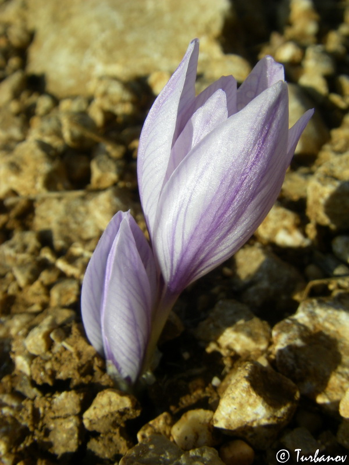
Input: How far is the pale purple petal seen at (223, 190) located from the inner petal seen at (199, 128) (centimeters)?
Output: Just about 1.4 cm.
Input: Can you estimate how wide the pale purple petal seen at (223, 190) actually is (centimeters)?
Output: My estimate is 1.6 cm.
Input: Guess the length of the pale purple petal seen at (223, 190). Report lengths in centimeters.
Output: That's around 3.8 cm.
